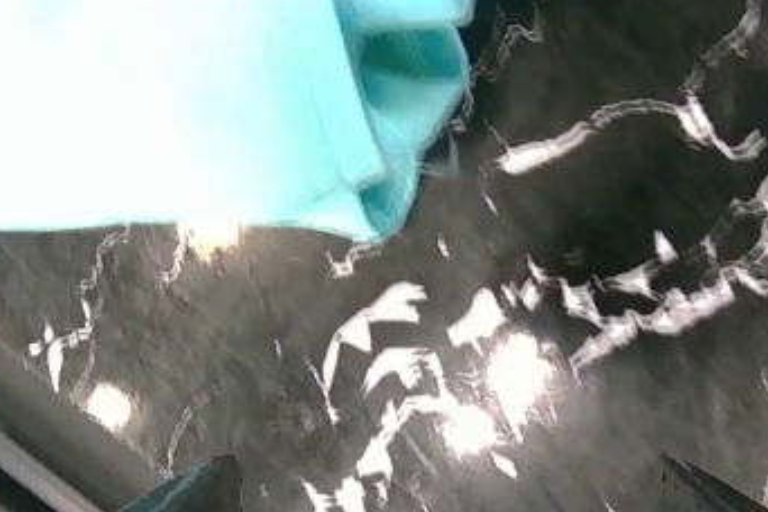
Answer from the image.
Q: Fingertips to the teal cloth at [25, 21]: how far, in centimeters? Reply in plain English.
A: 10.4 cm from the fingertips.
